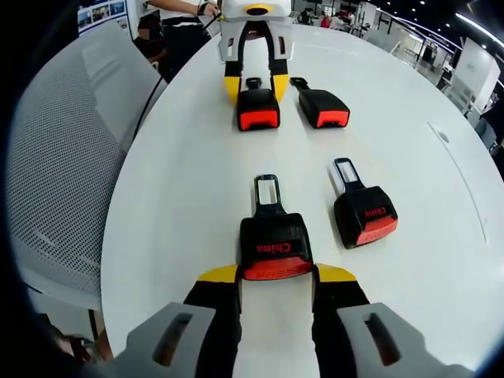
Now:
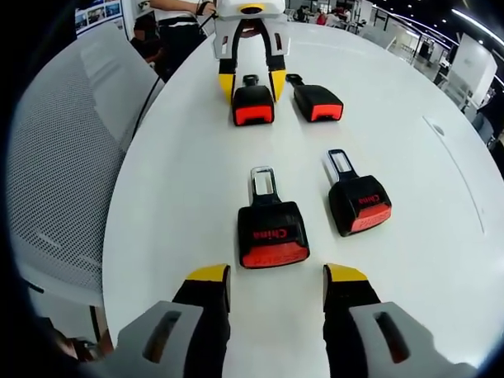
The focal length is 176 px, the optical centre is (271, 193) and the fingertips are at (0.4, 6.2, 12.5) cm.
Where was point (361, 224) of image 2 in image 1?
[366, 237]
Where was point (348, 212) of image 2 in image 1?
[354, 225]
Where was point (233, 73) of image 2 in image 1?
[239, 75]
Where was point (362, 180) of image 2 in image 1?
[369, 191]
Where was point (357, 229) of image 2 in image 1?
[363, 242]
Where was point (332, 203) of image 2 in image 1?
[337, 214]
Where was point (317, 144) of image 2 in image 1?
[322, 151]
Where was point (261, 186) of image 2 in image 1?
[265, 195]
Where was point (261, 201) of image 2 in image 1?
[265, 211]
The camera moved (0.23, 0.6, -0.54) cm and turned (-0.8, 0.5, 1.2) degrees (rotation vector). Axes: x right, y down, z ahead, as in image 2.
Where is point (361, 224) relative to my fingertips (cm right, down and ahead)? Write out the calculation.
Match in image 1: (366, 237)
Lens distortion: too large to triangulate
Estimated depth ≈ 12.8 cm
Right of the camera ≈ 7.3 cm
Down from the camera ≈ 2.5 cm
Offset = (right, down, depth) − fingertips = (7.3, 2.5, 12.8) − (0.4, 6.2, 12.5) = (6.9, -3.7, 0.3) cm
Between the fingers? no
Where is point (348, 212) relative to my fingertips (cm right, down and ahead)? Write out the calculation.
Match in image 1: (354, 225)
Lens distortion: small
Without the rotation = (354, 225) rotated by (0.8, -0.5, -1.2) degrees = (353, 221)
Parallax in y = 221 − 212 = 9 px, too small to triangulate
Estimated depth ≈ 13.1 cm
Right of the camera ≈ 6.2 cm
Down from the camera ≈ 1.5 cm
Offset = (right, down, depth) − fingertips = (6.2, 1.5, 13.1) − (0.4, 6.2, 12.5) = (5.8, -4.7, 0.6) cm
Between the fingers? no
